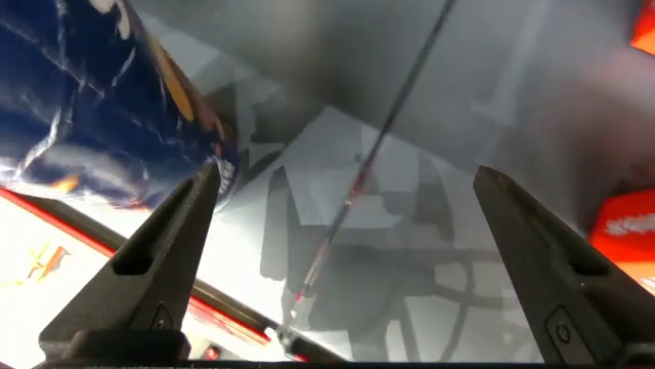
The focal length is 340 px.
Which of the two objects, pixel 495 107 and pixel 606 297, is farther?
pixel 495 107

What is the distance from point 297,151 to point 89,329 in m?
0.165

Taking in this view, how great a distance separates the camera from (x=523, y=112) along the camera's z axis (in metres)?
0.230

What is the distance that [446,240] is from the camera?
0.203 metres

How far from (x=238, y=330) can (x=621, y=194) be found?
9.95 inches

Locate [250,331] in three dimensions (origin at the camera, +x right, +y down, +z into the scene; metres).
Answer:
(-0.042, 0.081, 0.184)

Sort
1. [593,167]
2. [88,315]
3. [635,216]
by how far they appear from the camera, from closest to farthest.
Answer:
[88,315]
[635,216]
[593,167]

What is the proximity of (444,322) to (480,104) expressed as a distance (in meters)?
0.145

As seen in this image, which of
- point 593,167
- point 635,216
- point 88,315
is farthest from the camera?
point 593,167

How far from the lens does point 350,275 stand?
195 millimetres

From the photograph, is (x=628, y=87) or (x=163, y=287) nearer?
(x=163, y=287)

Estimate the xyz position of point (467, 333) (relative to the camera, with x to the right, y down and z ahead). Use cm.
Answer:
(8.0, 8.4, 18.7)

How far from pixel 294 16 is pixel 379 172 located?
13.4 cm

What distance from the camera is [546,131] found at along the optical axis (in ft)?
0.741

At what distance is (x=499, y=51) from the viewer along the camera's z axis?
0.242 m

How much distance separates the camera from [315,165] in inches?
8.43

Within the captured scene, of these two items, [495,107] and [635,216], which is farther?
[495,107]

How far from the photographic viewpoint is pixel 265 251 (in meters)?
0.198

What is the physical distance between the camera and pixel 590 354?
71 mm

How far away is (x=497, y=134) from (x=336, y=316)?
0.519 ft

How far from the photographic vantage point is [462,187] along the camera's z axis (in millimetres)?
213

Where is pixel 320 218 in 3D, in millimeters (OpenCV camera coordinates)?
(-3, 21, 204)

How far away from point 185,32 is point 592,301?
26.7 centimetres
